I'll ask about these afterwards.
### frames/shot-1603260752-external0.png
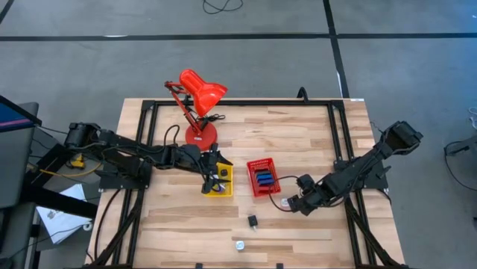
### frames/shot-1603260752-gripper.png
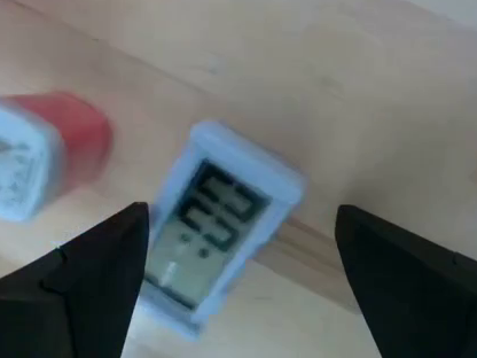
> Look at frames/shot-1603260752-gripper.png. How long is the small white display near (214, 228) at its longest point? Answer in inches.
2.4
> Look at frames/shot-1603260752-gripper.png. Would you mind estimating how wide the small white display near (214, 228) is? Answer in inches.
1.3
